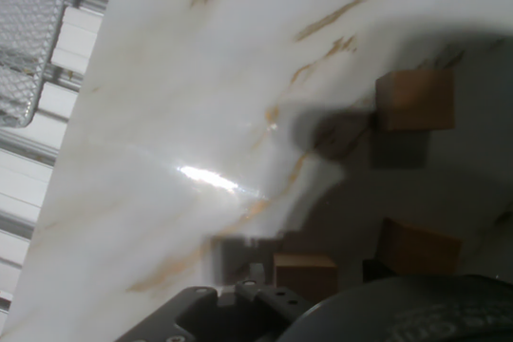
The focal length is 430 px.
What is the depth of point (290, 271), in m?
0.217
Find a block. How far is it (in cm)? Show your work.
Location: (414, 91)
Opposite edges: (414, 70), (416, 130)
Span in pixels = sqrt((416 - 414)^2 + (130 - 70)^2) = 60 px
True span: about 2.9 cm
Depth = focal length * true span / span in pixels = 430 * 2.9 / 60 = 20.8 cm
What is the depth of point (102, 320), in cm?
25.1
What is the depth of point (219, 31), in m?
0.243
